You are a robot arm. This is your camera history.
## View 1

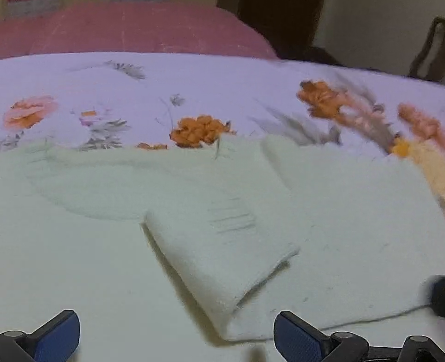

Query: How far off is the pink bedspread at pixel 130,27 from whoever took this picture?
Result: 130.5 centimeters
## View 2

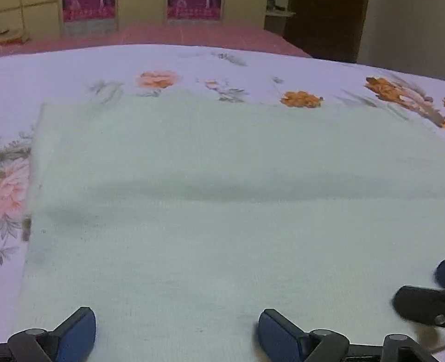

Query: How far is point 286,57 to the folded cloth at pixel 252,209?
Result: 40.1 centimeters
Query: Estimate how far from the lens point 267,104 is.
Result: 34.8 centimeters
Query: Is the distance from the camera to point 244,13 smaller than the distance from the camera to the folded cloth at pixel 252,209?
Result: no
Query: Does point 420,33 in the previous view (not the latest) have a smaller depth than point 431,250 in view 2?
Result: no
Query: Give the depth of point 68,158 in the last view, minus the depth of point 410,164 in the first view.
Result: -11.3 centimeters
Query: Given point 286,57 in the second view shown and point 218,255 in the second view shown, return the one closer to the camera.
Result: point 218,255 in the second view shown
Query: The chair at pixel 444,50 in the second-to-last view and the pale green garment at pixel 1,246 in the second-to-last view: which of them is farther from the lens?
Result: the chair
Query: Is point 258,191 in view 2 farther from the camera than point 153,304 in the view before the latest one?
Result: yes
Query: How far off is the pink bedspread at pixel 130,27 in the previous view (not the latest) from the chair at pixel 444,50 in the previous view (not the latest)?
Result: 205.6 centimeters
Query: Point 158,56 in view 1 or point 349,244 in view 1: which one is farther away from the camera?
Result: point 158,56 in view 1
